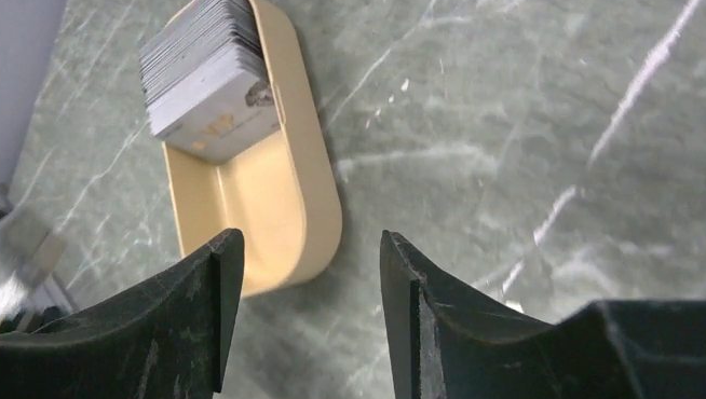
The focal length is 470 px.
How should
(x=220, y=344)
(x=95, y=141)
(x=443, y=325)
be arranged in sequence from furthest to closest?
(x=95, y=141)
(x=220, y=344)
(x=443, y=325)

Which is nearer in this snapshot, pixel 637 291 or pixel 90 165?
pixel 637 291

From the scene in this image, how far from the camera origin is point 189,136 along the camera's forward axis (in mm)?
292

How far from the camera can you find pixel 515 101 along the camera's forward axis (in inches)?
9.03

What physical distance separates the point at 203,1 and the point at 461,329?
0.856ft

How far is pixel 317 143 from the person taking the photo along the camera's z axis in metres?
0.271

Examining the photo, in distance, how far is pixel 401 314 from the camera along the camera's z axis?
0.105 meters

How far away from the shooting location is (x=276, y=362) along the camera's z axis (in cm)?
30.6

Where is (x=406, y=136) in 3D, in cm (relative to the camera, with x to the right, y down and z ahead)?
(2.9, -3.5, 26.0)

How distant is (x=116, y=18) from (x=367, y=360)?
37.4 centimetres

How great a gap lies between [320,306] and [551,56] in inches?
7.35

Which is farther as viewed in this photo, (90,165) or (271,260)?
(90,165)

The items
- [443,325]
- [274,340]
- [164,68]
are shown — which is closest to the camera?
[443,325]

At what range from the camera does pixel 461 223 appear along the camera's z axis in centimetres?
24.3

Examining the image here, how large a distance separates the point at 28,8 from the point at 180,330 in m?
0.529

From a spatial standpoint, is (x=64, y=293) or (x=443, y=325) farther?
(x=64, y=293)

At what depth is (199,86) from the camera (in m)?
0.266

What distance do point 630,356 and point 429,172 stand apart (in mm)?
221

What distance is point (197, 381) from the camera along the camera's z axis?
0.319 ft

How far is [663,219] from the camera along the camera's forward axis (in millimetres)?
199

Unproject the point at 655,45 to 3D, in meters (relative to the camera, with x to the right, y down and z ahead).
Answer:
(0.127, -0.065, 0.200)

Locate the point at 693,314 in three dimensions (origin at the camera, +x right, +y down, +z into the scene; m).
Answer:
(0.025, 0.008, 0.036)

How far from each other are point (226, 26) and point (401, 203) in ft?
0.455
